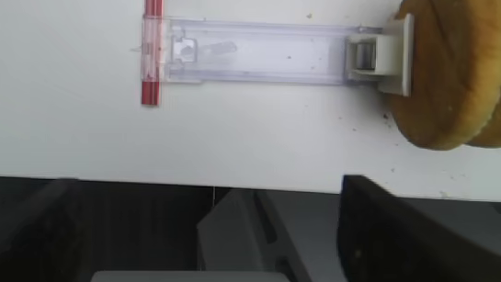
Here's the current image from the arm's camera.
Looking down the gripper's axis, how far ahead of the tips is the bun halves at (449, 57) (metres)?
0.084 m.
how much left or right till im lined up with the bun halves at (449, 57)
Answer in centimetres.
Close to 10.3 cm to the right.
